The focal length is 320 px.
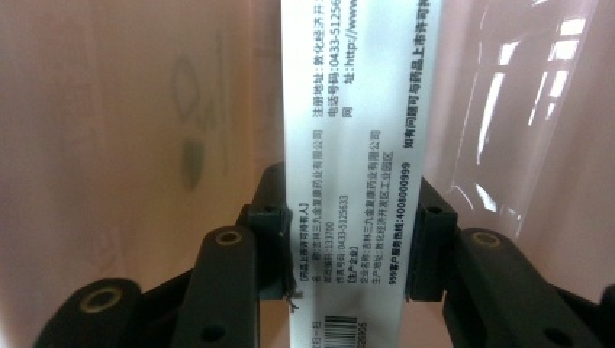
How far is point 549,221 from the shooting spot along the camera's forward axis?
6.18 inches

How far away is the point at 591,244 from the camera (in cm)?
15.9

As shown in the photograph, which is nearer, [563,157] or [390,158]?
[390,158]

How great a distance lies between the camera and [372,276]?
0.254ft

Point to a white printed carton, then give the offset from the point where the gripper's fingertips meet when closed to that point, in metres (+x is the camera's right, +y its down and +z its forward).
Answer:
(351,109), offset (0.000, -0.021, -0.050)

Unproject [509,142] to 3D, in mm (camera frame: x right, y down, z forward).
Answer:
(94, -15, 144)

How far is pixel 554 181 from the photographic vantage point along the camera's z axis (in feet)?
0.489

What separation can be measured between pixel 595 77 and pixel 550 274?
0.338ft

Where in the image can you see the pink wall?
(131, 109)

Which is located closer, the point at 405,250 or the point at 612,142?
the point at 405,250

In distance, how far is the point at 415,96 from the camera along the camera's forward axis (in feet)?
0.204

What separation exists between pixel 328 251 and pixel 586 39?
0.459 ft

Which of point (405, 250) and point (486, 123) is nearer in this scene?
point (405, 250)

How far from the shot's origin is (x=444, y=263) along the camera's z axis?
0.248ft

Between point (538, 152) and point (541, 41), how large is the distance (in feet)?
0.161

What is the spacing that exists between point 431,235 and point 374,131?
0.029m

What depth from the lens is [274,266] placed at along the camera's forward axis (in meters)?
0.078

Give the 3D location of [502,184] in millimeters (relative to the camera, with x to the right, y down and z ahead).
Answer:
(96, 5, 152)

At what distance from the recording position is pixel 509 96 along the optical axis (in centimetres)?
13.7
